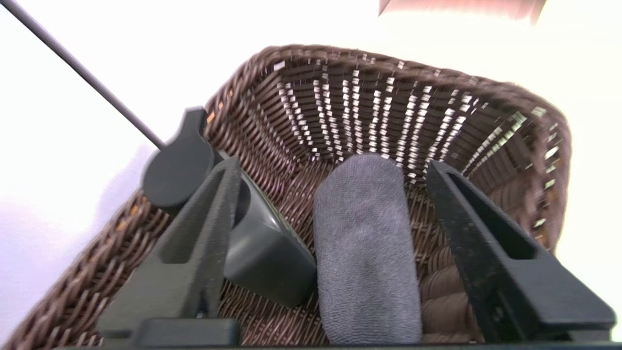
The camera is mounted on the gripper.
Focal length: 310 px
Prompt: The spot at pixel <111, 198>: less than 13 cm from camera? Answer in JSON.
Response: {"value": false}

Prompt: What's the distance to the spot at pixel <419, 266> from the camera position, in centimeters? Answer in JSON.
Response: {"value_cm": 21.5}

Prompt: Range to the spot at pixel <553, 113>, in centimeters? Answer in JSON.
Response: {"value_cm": 15.1}

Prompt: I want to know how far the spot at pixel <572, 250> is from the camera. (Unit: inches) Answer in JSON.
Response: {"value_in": 8.1}

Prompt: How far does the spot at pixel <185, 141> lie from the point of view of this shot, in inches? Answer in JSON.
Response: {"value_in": 5.2}

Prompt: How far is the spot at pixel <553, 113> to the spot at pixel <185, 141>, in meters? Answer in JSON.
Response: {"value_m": 0.173}

